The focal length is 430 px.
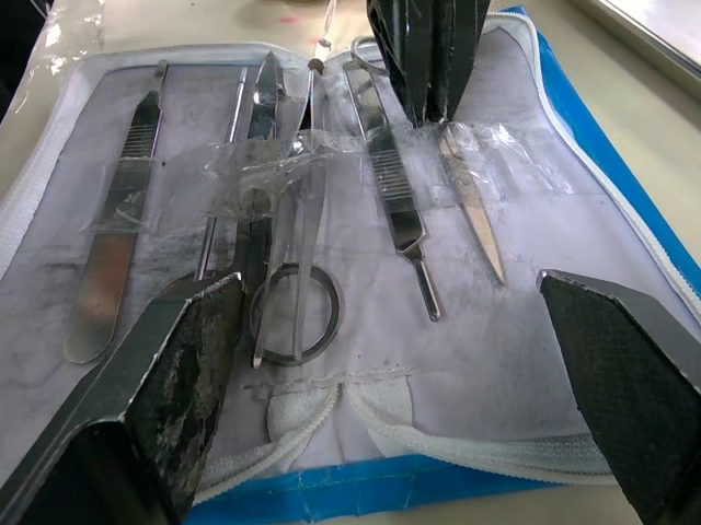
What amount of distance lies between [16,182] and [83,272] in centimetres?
4.5

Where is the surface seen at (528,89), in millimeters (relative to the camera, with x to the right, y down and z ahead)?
(63, -60, 152)

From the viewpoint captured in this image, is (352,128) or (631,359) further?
(352,128)

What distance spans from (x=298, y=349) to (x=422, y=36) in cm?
8.9

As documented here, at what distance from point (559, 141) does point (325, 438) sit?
0.370 feet

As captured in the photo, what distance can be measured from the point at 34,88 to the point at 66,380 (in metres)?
0.15

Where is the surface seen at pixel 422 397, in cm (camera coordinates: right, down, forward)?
(1.6, 3.0, 9.4)

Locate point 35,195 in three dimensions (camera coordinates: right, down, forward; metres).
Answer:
(-0.093, -0.019, 0.127)

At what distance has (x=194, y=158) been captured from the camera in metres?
0.13

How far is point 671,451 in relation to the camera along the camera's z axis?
0.199ft

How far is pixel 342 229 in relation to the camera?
0.12 metres

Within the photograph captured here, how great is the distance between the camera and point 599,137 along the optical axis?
142mm

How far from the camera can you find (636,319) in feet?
0.22

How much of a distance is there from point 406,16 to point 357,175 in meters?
0.04

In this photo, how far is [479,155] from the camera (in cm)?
13.3

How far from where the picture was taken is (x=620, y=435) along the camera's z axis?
0.233 feet

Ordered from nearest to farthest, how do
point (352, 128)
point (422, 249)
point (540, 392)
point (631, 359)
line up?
point (631, 359), point (540, 392), point (422, 249), point (352, 128)

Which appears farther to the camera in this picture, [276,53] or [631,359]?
[276,53]

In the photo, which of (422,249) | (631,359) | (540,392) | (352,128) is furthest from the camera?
(352,128)

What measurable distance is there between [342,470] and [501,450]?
32 millimetres

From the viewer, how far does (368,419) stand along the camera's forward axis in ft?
0.30

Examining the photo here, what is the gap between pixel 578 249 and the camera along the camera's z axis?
0.369ft

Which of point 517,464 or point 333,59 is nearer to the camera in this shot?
point 517,464
